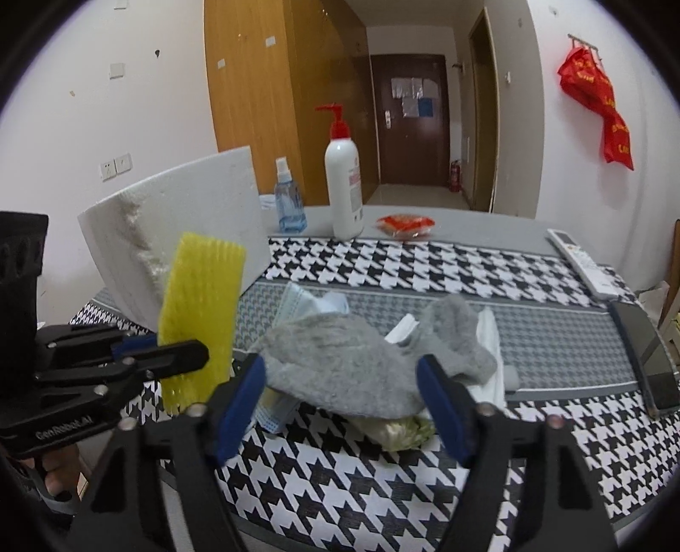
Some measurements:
The depth at the spot at (464, 296) is 9.8 inches.
Between the spot at (391, 145) and the spot at (366, 169), the one that lies farther from the camera is the spot at (391, 145).
Of the spot at (315, 119) and the spot at (364, 375), the one with the larger depth is the spot at (315, 119).
Seen from the camera, the spot at (196, 417) lies at a depth of 2.6 inches.
